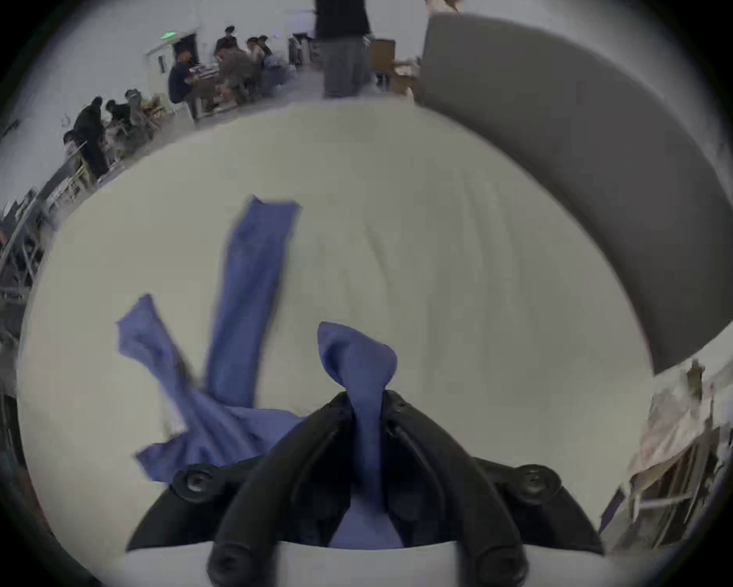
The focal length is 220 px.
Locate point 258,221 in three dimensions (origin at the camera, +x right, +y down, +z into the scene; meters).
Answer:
(-0.172, -0.115, 0.318)

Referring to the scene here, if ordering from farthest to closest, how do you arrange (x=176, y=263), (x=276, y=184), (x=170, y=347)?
(x=276, y=184), (x=176, y=263), (x=170, y=347)

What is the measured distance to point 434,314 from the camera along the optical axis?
0.880ft

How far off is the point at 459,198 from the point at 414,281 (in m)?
0.248

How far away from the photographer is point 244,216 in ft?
1.056

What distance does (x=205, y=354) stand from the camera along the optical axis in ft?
0.701

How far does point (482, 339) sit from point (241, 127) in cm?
94.6

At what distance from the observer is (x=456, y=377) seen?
0.758 feet

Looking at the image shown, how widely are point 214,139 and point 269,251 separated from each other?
646 mm

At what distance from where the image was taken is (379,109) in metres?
0.724

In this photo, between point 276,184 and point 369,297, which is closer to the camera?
point 369,297

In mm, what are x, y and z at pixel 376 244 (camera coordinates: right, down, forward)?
(14, -70, 314)

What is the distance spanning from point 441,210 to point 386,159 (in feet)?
0.648

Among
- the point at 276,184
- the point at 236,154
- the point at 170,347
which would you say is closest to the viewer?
the point at 170,347

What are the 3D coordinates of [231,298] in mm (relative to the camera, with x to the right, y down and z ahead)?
(-170, 6, 249)

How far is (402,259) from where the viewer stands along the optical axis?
0.305 metres

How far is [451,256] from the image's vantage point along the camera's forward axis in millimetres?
320

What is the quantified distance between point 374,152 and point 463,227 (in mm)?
292

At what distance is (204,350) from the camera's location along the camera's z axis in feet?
0.703

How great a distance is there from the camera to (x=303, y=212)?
0.336m

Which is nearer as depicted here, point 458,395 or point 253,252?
point 458,395

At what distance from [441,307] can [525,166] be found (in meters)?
0.651

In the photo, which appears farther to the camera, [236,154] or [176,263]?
[236,154]
